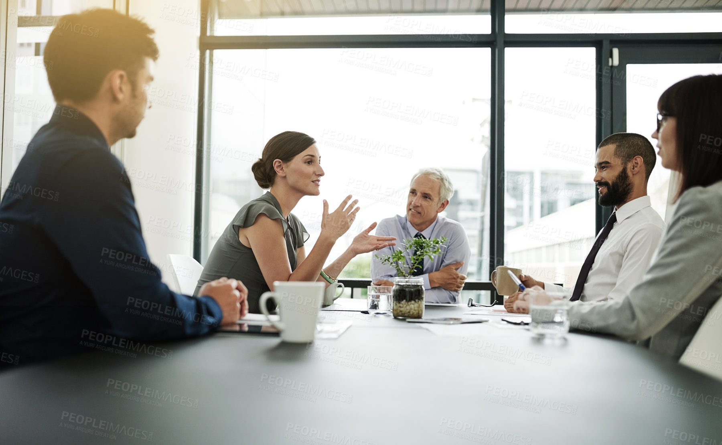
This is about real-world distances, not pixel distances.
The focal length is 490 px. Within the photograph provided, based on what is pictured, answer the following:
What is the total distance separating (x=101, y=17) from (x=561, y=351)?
47.3 inches

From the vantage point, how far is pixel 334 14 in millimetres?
4035

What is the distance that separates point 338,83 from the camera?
4090 mm

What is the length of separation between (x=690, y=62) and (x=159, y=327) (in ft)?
14.4

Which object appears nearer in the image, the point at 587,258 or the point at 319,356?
the point at 319,356

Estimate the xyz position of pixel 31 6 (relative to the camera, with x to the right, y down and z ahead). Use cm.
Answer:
(-175, -115, 261)

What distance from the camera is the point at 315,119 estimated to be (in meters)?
4.11

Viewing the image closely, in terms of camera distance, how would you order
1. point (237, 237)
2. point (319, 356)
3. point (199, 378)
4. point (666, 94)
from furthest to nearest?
point (237, 237), point (666, 94), point (319, 356), point (199, 378)

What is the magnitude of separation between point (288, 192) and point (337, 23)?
227 centimetres

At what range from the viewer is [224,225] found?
4.18m

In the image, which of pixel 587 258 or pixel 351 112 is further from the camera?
pixel 351 112

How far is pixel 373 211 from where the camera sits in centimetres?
391

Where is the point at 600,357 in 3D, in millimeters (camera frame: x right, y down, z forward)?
(442, 248, 905)

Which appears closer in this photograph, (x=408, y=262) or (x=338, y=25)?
(x=408, y=262)

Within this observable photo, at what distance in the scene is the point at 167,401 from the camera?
582 millimetres

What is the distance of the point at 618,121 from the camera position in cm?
380

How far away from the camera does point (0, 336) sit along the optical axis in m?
0.89

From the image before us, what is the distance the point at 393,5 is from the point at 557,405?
3.96m

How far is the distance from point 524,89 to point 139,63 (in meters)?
3.38

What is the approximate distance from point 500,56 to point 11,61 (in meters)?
3.21

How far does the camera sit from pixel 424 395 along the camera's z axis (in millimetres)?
636

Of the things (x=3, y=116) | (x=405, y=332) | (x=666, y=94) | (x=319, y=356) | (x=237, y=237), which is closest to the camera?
(x=319, y=356)

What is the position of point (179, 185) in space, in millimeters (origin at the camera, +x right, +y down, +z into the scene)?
(-1456, -300, 3932)
